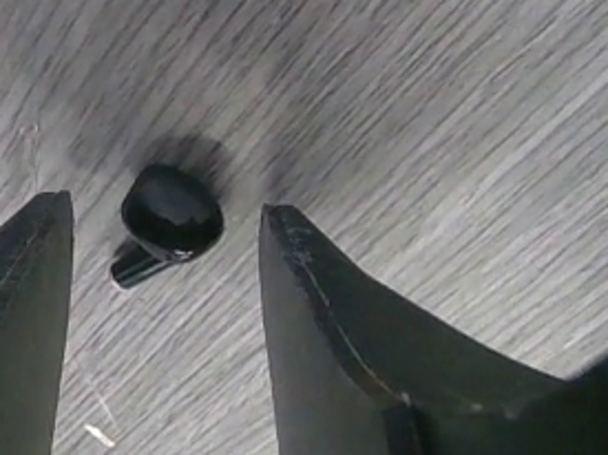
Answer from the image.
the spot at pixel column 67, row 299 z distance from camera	5.6 in
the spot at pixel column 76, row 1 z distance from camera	5.2 in
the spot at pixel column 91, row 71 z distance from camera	5.5 in
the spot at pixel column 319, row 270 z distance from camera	4.3 in
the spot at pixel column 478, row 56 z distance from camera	5.3 in
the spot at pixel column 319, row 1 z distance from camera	5.1 in
